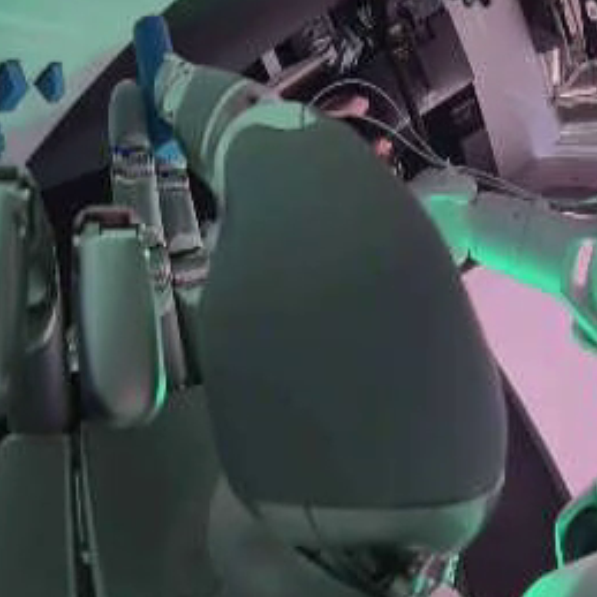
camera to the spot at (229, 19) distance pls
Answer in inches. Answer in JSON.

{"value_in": 11.3}

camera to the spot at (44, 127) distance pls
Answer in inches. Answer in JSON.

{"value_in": 8.4}

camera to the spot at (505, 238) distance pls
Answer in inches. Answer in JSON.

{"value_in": 15.6}

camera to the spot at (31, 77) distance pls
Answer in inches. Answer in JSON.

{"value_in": 5.0}

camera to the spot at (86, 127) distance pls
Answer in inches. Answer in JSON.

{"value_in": 11.6}

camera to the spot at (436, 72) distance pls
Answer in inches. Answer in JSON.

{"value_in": 47.7}

